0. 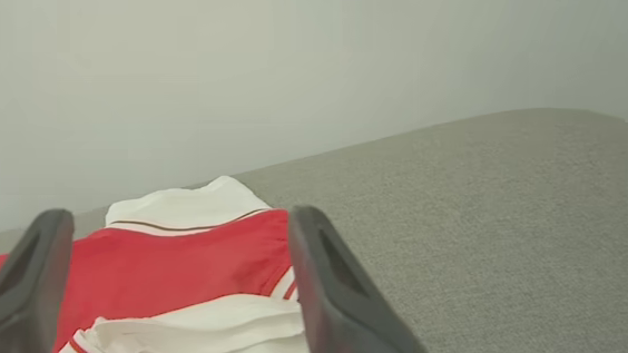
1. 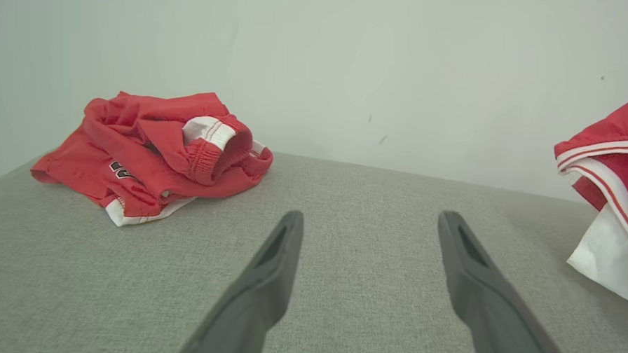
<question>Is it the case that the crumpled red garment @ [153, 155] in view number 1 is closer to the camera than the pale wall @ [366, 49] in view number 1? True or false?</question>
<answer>True</answer>
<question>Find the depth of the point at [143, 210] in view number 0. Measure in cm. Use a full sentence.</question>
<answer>The point at [143, 210] in view number 0 lies at roughly 44.8 centimeters from the camera.</answer>
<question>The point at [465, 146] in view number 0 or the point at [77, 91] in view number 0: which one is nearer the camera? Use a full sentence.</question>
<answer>Measured from the camera, the closer of the point at [465, 146] in view number 0 and the point at [77, 91] in view number 0 is the point at [465, 146] in view number 0.</answer>
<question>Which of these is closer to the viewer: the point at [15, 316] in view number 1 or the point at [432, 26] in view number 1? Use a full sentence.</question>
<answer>Looking at the point at [15, 316] in view number 1 and the point at [432, 26] in view number 1, the camera sits closer to the point at [15, 316] in view number 1.</answer>
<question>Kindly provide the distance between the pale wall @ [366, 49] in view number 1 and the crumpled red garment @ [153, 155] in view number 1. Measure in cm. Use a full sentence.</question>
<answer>The distance separating the pale wall @ [366, 49] in view number 1 and the crumpled red garment @ [153, 155] in view number 1 is roughly 37.2 centimeters.</answer>
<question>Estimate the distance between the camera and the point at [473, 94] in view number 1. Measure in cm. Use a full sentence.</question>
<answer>The range from the camera to the point at [473, 94] in view number 1 is 56.7 centimeters.</answer>
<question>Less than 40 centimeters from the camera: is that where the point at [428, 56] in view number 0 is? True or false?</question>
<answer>False</answer>
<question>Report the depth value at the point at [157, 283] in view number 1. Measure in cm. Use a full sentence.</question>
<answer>Looking through the camera, the point at [157, 283] in view number 1 is about 24.3 centimeters away.</answer>
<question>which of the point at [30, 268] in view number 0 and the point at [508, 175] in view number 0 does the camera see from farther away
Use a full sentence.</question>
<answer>When the point at [30, 268] in view number 0 and the point at [508, 175] in view number 0 are compared by camera distance, the farther is the point at [508, 175] in view number 0.</answer>
